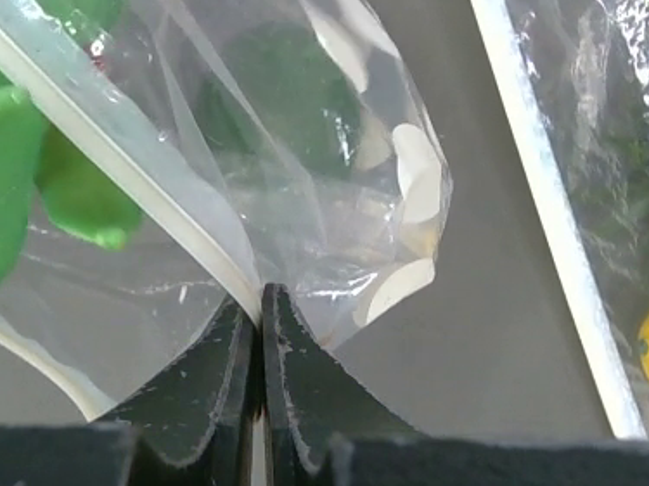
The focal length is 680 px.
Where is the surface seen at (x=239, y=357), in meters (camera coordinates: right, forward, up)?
(-0.013, 0.102, -0.017)

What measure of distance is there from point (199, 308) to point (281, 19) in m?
0.140

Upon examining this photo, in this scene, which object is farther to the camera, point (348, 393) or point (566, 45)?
point (566, 45)

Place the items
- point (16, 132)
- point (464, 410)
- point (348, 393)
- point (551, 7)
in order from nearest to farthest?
1. point (348, 393)
2. point (16, 132)
3. point (551, 7)
4. point (464, 410)

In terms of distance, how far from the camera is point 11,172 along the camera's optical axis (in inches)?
4.87

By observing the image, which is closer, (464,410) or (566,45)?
(566,45)

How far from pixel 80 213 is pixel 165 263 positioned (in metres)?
0.160

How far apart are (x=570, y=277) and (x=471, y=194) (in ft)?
0.179

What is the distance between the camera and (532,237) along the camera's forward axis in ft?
1.013

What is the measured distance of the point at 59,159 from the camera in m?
0.137

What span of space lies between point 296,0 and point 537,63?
11.6 cm

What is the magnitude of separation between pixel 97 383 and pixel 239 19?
0.176 metres

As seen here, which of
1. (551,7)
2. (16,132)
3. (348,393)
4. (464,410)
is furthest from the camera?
(464,410)

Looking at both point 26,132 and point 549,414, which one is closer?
point 26,132

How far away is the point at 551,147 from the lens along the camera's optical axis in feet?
0.935

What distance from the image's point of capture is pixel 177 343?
0.302 meters

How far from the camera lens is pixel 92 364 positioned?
0.298 metres

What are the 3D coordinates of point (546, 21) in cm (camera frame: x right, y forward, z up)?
(8.7, 26.7, 8.7)

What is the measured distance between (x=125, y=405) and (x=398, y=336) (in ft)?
0.739

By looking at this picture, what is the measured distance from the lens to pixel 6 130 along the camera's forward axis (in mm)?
118

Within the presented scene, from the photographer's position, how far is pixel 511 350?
302mm

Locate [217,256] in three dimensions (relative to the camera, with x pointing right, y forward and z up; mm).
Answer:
(-22, 137, -3)

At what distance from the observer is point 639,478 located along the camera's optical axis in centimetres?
3.4
